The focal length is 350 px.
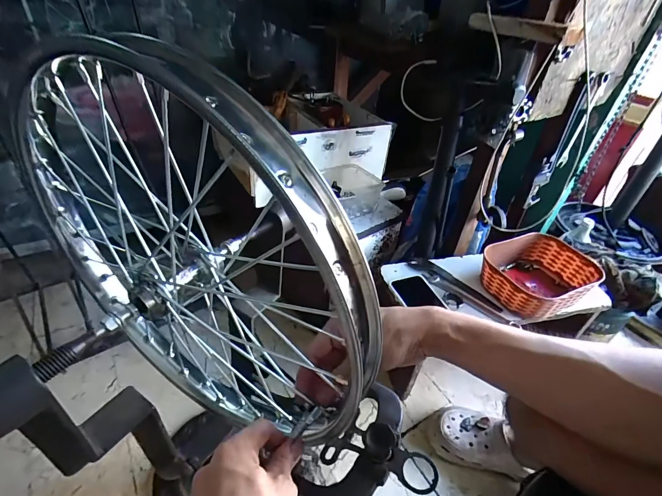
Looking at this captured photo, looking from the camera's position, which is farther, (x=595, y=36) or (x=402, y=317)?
(x=595, y=36)

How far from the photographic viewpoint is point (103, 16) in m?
1.22

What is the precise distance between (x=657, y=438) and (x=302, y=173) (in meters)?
0.32

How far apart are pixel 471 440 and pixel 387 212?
49.1cm

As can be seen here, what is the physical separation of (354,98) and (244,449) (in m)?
0.98

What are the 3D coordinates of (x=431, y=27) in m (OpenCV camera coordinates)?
(0.232, -0.509, 0.815)

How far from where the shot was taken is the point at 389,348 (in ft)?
1.02

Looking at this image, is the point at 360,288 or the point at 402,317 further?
the point at 402,317

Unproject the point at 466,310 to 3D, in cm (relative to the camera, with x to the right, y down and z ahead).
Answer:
(25.8, 11.8, 67.3)

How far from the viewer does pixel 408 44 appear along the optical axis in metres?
0.78

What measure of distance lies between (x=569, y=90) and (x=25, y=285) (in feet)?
4.03

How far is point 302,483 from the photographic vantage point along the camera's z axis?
0.993 feet

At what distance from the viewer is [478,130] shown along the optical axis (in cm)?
64.9

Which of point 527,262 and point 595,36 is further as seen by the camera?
point 527,262

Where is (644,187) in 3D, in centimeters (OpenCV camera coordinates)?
(96.6, -18.7, 109.0)

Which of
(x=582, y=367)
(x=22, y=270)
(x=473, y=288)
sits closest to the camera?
(x=582, y=367)

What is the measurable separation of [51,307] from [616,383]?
106.6 centimetres

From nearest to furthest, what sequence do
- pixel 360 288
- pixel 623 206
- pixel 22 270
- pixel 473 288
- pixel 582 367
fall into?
pixel 360 288
pixel 582 367
pixel 473 288
pixel 22 270
pixel 623 206

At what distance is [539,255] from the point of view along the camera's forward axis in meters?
0.78

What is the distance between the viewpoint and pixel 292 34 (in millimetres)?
1174

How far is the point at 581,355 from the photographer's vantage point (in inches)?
11.24

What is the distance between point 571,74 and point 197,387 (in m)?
0.76

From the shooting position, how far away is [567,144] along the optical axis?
0.71m
